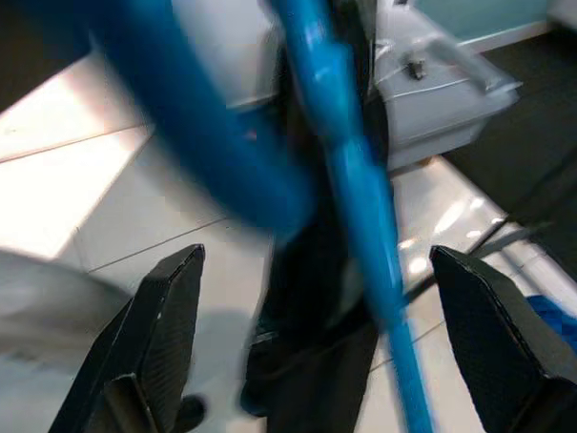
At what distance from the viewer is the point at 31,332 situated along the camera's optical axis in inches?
13.16

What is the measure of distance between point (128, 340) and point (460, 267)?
0.08 m

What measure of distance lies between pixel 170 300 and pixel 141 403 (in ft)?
0.07

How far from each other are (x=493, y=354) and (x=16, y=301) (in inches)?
14.48

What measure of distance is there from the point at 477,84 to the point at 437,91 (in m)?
0.14

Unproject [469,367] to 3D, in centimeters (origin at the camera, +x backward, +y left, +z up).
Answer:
(-9.1, -4.2, -3.5)

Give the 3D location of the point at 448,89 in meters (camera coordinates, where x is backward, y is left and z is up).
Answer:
(-1.001, -0.419, 0.333)

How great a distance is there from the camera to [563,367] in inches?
2.68

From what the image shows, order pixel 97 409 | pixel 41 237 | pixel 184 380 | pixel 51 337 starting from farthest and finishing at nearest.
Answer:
pixel 41 237, pixel 51 337, pixel 184 380, pixel 97 409

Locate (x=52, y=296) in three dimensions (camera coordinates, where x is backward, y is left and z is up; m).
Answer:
(-0.341, 0.208, -0.070)

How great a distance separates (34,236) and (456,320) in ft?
3.56

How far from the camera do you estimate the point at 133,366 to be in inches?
2.72

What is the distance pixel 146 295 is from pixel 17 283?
0.32m

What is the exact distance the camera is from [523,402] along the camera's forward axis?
0.07 meters

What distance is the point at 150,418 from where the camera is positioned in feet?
0.24

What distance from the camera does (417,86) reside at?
1.00m

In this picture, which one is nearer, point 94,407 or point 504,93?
point 94,407

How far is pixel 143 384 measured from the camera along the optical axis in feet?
0.23

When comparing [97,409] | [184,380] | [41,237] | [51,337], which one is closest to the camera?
[97,409]

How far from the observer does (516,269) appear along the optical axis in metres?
1.03

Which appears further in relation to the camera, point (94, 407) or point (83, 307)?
point (83, 307)

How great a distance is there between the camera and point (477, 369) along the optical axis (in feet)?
0.28

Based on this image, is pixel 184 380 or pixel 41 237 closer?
pixel 184 380
